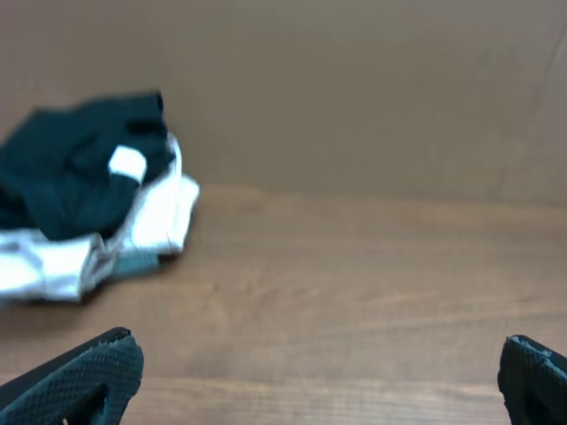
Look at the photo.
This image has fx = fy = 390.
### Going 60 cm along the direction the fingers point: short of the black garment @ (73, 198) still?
no

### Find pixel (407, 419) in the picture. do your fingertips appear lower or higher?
higher

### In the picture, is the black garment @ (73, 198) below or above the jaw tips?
above

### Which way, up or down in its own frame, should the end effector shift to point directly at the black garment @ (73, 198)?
down

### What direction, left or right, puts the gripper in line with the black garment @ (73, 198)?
left

